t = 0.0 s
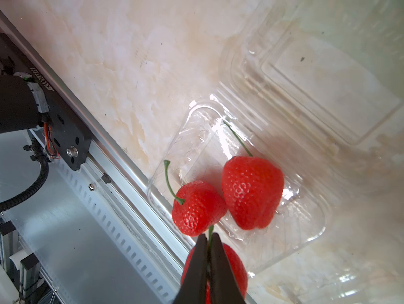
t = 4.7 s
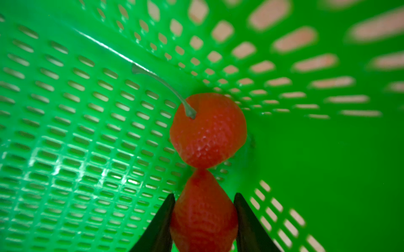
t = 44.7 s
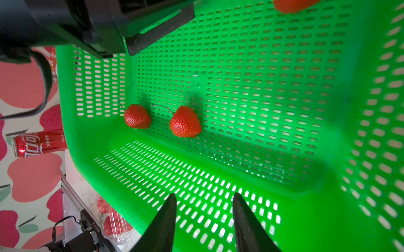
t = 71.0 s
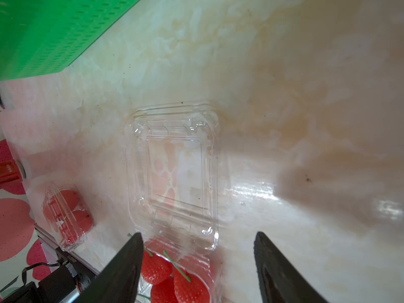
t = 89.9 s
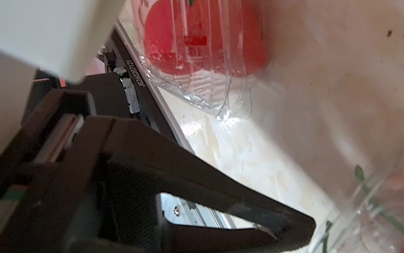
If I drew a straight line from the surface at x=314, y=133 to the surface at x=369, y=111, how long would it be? 2.9cm.
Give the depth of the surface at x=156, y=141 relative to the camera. 11.5cm.
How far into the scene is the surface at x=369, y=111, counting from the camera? 10.2cm.
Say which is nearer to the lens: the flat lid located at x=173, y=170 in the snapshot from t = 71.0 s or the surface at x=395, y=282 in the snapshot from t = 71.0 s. The surface at x=395, y=282 in the snapshot from t = 71.0 s.
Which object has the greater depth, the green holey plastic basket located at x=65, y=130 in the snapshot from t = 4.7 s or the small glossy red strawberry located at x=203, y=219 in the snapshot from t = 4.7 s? The green holey plastic basket.
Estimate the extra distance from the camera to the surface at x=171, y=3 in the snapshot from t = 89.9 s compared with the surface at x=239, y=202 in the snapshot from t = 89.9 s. 3.7cm.
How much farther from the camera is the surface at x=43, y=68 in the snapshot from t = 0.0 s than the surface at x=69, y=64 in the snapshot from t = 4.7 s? 11.7cm.
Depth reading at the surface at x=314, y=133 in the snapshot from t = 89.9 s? 12.8cm.
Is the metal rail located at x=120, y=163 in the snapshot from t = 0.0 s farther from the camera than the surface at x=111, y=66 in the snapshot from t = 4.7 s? Yes.
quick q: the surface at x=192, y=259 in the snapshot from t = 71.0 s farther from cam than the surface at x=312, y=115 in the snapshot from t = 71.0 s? Yes.
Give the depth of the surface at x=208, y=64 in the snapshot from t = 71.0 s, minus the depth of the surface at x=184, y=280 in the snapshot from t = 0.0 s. 5.3cm.
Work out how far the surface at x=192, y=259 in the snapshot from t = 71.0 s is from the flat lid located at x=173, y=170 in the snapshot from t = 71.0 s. 7.6cm.
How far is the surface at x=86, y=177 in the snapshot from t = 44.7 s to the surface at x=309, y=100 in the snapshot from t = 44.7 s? 29.0cm.
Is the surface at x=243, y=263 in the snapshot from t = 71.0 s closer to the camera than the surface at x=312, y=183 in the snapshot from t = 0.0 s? No.
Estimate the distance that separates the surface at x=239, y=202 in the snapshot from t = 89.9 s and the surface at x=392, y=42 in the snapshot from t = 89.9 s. 6.9cm.
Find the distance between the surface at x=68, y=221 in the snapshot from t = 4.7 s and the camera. 11.5cm.
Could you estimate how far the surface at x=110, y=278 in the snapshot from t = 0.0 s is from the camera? 29.3cm.
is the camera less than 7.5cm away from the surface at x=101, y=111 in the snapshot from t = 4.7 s No.
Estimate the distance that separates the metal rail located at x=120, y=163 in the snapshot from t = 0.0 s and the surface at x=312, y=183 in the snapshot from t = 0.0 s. 18.8cm.
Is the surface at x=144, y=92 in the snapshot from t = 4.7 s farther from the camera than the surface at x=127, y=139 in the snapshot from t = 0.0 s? No.
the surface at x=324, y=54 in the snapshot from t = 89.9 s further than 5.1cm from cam Yes.
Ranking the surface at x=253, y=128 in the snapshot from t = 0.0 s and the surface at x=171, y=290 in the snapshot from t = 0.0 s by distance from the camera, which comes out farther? The surface at x=171, y=290 in the snapshot from t = 0.0 s.
